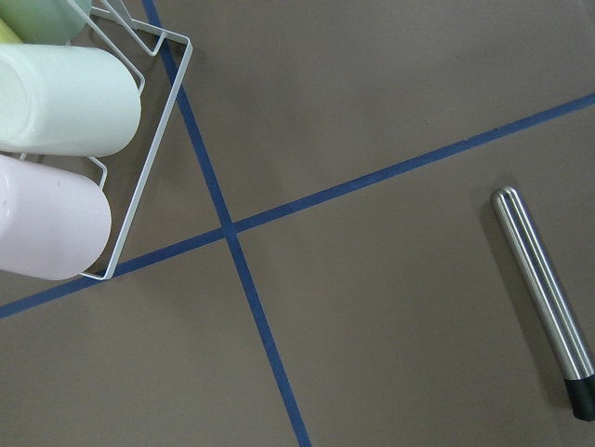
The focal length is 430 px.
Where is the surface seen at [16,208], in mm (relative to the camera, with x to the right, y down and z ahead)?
(-147, -9, 225)

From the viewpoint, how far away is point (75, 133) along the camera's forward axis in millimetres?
260

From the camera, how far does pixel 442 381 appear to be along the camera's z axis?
15.02 inches

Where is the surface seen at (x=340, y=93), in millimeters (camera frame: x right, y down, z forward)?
(40, -124, 404)

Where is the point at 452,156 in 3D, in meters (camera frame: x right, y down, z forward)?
(0.143, -0.064, 0.402)

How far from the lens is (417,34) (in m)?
0.412

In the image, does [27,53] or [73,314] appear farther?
[73,314]

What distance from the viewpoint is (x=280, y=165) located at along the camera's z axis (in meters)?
0.395

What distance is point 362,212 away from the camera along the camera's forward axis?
15.50 inches

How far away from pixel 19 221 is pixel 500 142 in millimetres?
388

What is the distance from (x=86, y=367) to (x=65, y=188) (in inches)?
7.29

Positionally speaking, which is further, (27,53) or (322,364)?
(322,364)

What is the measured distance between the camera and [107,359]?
0.372m

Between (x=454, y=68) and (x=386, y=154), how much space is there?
0.107 meters

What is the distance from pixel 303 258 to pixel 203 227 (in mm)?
94

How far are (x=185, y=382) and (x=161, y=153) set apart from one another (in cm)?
20.3

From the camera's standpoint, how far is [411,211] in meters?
0.396

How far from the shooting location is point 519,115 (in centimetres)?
40.9

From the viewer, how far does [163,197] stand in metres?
0.388

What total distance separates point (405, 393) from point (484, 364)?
0.248 feet
